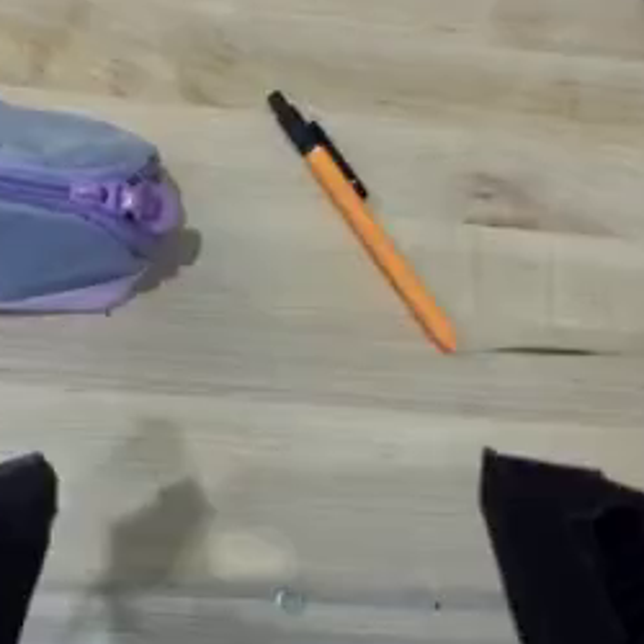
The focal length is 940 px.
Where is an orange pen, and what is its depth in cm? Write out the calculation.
Location: (338, 179)
Edge pixels: (276, 93), (454, 343)
Span in pixels = √((454 - 276)² + (343 - 93)²) = 307 px
True span ≈ 14.2 cm
Distance = focal length × true span / span in pixels = 940 × 14.2 / 307 = 43.5 cm
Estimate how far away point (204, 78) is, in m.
0.442
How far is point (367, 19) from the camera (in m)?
0.453
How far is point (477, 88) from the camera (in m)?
0.455
